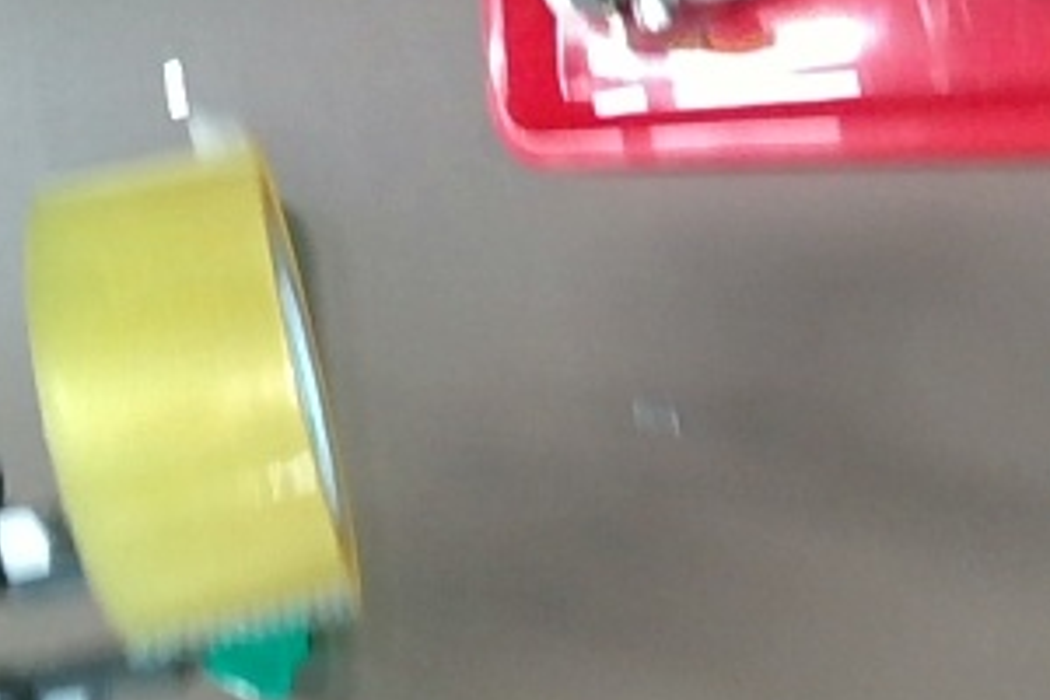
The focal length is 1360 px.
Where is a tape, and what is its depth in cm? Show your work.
Location: (176, 365)
Opposite edges: (135, 168), (231, 634)
Span in the image = √((231 − 135)² + (634 − 168)²) = 476 px
Real span ≈ 9.4 cm
Depth = focal length × real span / span in the image = 1360 × 9.4 / 476 = 26.9 cm
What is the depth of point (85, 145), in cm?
107.1
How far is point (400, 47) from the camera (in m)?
0.738
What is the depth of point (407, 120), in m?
0.741
